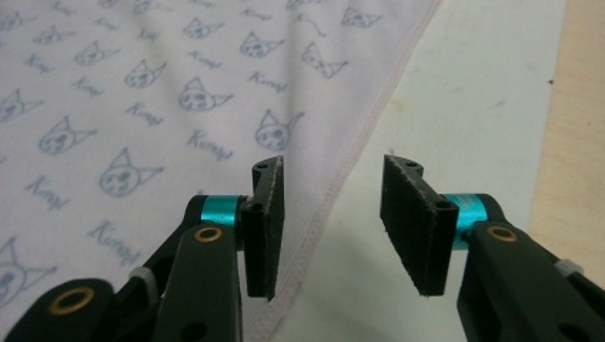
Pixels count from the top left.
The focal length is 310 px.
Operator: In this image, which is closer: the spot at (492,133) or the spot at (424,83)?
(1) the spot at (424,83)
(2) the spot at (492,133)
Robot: 2
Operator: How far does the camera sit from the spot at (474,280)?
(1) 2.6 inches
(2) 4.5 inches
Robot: 1
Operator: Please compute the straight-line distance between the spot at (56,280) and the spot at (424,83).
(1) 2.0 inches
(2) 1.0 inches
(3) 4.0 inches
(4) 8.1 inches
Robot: 4
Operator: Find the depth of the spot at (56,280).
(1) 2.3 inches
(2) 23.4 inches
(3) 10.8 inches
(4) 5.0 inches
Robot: 4
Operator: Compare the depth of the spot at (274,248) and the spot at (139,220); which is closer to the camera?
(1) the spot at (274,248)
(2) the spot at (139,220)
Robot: 1
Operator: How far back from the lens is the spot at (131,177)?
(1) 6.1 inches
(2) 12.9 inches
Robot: 1
